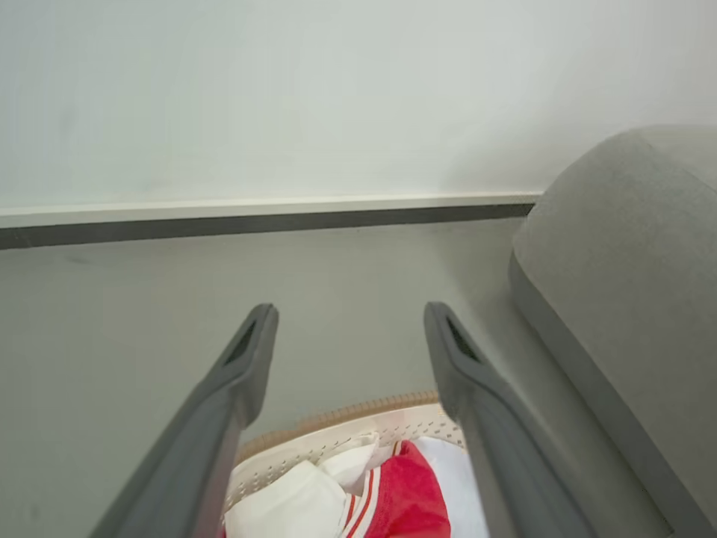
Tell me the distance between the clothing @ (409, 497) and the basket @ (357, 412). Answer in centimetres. 9.3 centimeters
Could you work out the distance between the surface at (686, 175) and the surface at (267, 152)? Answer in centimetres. 52.0 centimeters
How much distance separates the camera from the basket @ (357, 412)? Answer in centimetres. 30.9 centimeters
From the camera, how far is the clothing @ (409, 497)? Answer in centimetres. 31.5 centimeters
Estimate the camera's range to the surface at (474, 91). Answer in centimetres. 59.3 centimeters
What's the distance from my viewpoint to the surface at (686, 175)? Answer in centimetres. 39.6 centimeters
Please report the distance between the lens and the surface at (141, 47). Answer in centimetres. 40.4 centimeters
